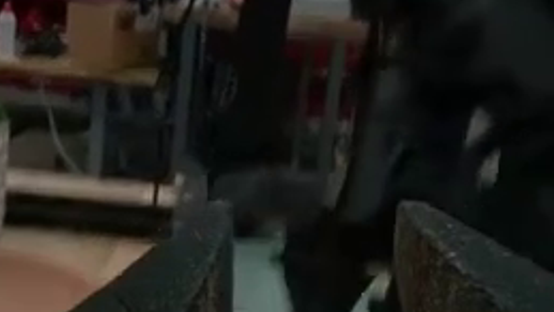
Is the gap between the camera and the spot at (386, 137) smaller than 80 cm?
[A] No
[B] Yes
Answer: B
Estimate depth: the spot at (110, 80).
[A] 122.2 cm
[B] 257.5 cm
[C] 542.3 cm
[D] 1142.4 cm
Answer: B
I'd like the distance from the camera to the spot at (540, 291).
[A] 13.9 cm
[B] 2.2 cm
[C] 7.6 cm
[D] 4.1 cm
Answer: C
How far apart are the spot at (540, 291) and the spot at (86, 223) in real space, point to point?
[A] 46.8 cm
[B] 73.6 cm
[C] 115.8 cm
[D] 29.7 cm
Answer: B
